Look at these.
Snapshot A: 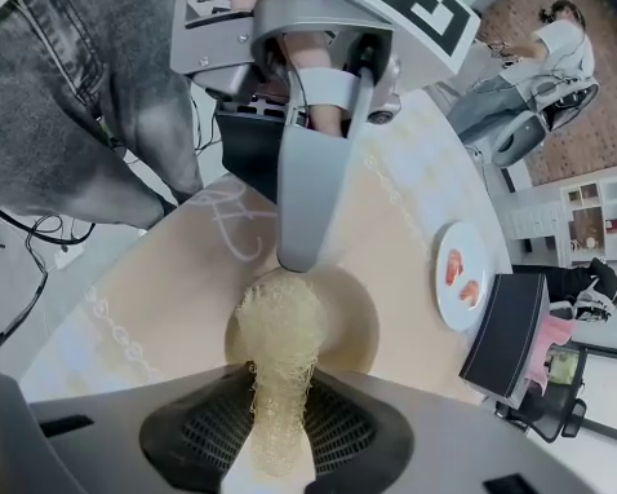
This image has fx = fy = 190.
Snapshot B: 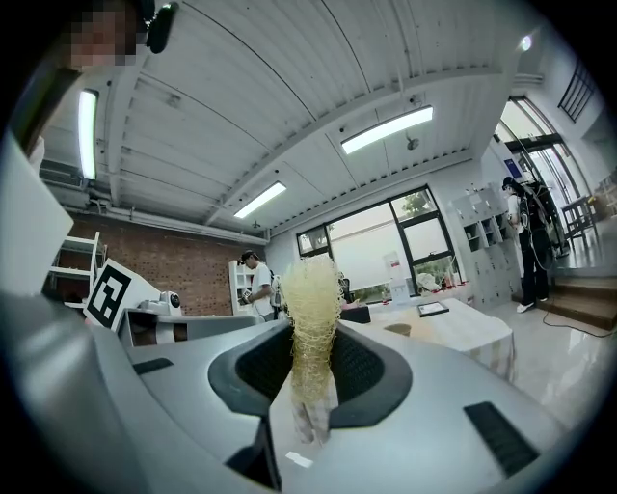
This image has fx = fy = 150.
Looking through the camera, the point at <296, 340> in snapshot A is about 8.2 centimetres away.
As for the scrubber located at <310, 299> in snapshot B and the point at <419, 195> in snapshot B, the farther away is the point at <419, 195> in snapshot B.
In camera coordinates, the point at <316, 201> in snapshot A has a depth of 8.7 centimetres.
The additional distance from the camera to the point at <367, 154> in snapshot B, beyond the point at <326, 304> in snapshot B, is 209.7 centimetres.
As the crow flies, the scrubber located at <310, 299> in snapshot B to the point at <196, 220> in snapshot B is 399.8 centimetres.
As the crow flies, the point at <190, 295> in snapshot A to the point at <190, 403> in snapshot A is 11.8 centimetres.
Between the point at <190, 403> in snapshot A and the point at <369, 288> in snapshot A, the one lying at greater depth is the point at <369, 288> in snapshot A.
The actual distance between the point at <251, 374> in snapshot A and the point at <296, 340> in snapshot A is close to 2.9 centimetres.
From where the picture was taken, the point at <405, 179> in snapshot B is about 262.3 centimetres away.
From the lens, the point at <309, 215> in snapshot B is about 374.5 centimetres away.
